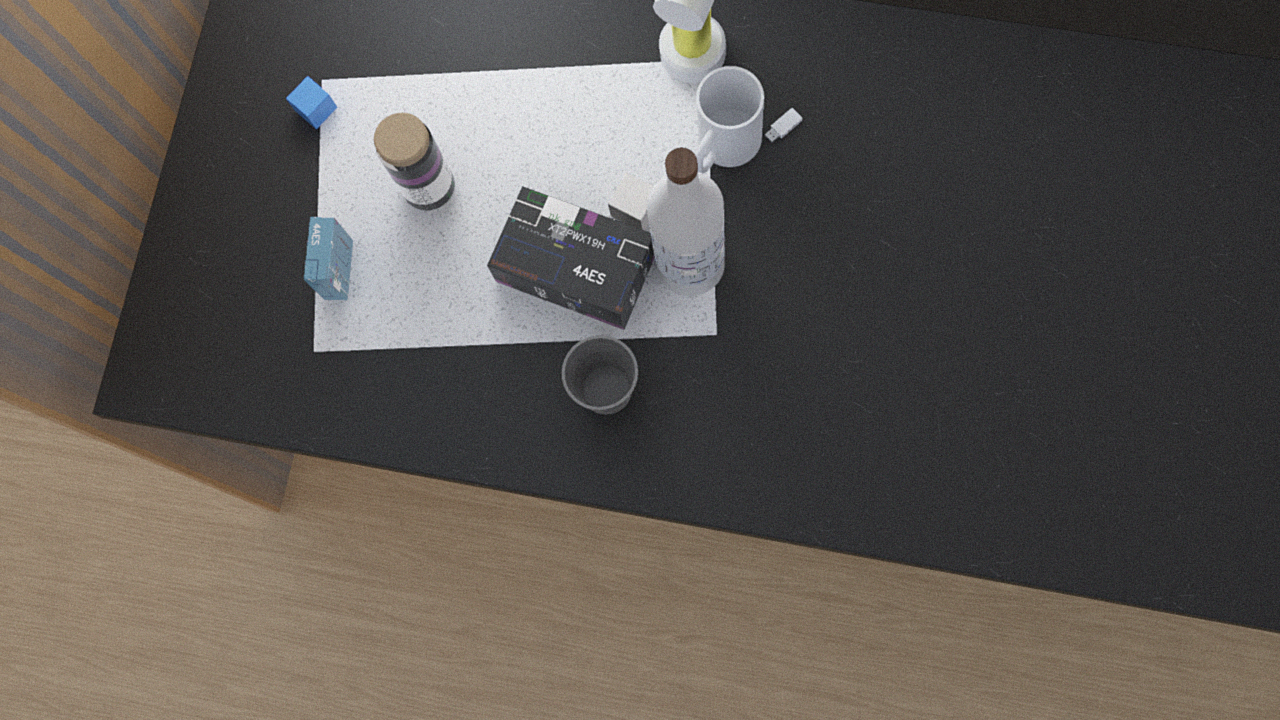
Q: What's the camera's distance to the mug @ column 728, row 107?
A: Measured from the camera, the mug @ column 728, row 107 is 1.59 m away.
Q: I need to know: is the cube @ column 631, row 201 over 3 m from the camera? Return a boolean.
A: false
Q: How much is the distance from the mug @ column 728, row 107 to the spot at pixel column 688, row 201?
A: A string stretched from the mug @ column 728, row 107 to the spot at pixel column 688, row 201 would measure 0.31 m.
